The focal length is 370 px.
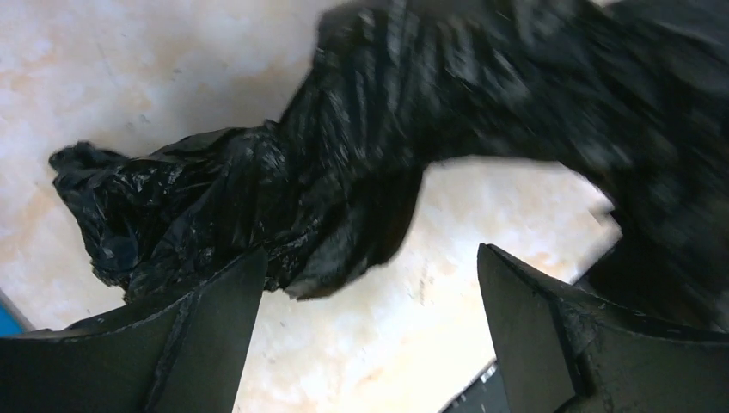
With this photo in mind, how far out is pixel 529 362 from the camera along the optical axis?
10.0 centimetres

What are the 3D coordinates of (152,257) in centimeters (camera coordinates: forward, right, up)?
(13.4, -7.9, -1.9)

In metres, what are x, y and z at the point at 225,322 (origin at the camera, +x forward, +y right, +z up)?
(0.108, -0.042, -0.034)

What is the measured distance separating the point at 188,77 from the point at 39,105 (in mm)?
61

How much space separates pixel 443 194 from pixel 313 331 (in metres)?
0.12

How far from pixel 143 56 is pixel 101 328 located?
0.15 meters

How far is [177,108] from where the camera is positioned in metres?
0.18

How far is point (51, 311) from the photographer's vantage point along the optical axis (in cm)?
16.6

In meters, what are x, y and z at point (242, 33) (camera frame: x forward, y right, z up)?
(0.191, -0.066, 0.089)

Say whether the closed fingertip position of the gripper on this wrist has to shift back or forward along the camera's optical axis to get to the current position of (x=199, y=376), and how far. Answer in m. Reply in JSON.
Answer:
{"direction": "back", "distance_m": 0.057}

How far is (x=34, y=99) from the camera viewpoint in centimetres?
15.7

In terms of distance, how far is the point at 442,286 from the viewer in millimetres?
261

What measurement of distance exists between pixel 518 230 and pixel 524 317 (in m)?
0.20

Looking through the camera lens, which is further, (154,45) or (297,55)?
(297,55)

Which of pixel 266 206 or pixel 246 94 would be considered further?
pixel 246 94

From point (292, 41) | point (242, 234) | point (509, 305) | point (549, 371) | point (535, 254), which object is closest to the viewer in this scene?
point (549, 371)

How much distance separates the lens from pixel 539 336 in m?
0.09

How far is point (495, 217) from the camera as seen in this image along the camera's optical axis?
0.908ft

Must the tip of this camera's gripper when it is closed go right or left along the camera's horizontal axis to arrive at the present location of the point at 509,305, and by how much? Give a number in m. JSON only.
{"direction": "right", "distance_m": 0.043}

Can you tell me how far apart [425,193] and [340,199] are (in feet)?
0.37

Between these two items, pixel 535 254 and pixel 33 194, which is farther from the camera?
pixel 535 254

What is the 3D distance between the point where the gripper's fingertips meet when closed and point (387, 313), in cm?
10.8

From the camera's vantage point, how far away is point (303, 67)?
20.6 centimetres

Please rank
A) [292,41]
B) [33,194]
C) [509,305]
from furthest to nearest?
[292,41], [33,194], [509,305]

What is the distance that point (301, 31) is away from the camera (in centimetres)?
20.3

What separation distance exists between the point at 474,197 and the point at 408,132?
145 mm

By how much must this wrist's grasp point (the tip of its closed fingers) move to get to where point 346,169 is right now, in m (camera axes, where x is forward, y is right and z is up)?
(-0.008, -0.009, 0.033)
